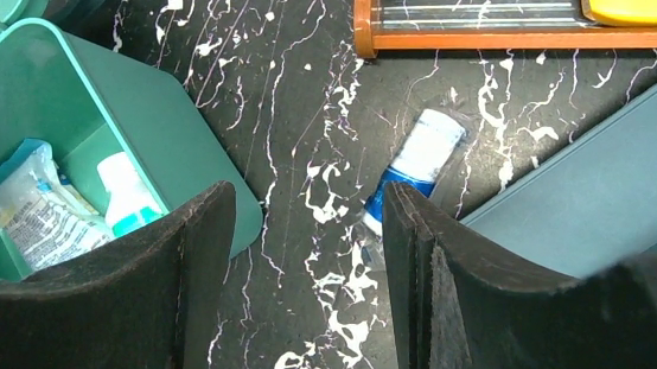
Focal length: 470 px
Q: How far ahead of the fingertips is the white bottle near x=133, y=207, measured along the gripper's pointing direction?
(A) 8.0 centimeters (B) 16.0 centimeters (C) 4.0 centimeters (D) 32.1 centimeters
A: (A)
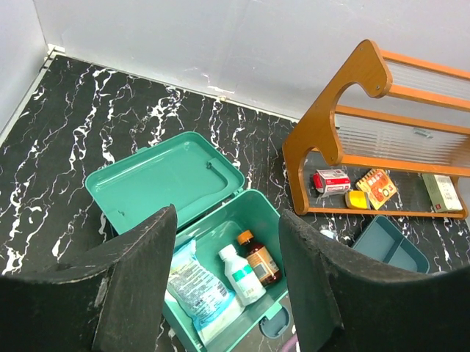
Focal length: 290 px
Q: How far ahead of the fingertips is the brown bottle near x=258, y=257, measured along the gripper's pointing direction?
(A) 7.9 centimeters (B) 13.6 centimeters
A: (B)
